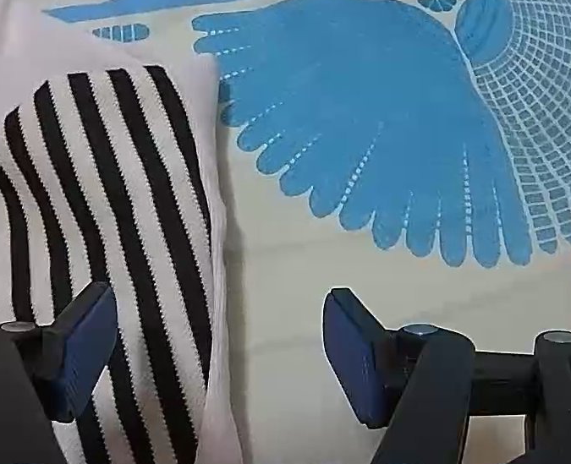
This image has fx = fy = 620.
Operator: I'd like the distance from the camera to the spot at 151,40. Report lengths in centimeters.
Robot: Looks like 29.7 cm.
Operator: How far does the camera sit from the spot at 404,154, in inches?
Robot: 10.9 in.
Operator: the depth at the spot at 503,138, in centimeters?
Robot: I'd say 28.4 cm.
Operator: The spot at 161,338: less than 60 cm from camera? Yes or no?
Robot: Yes
